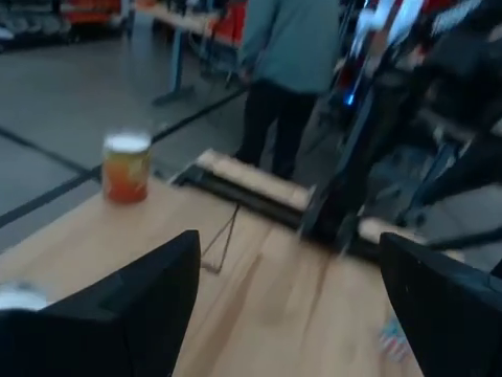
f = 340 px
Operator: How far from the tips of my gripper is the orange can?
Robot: 43.8 cm
